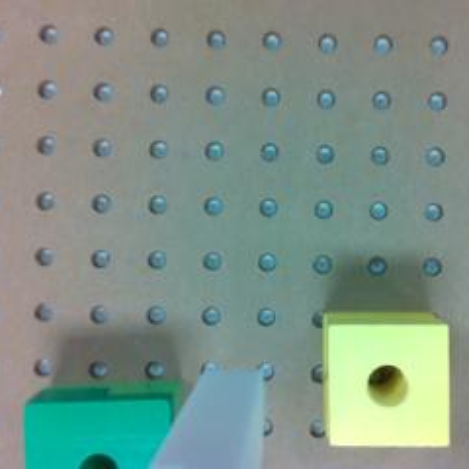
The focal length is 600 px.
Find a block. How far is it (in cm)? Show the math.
Position in the image: (385, 358)
Endpoints: (325, 380), (448, 380)
Span in pixels = 448 - 325 = 123 px
True span ≈ 4.9 cm
Distance from the camera = focal length * true span / span in pixels = 600 * 4.9 / 123 = 23.9 cm
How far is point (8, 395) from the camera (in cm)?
27.1
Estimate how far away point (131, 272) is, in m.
0.271
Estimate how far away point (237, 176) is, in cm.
27.0
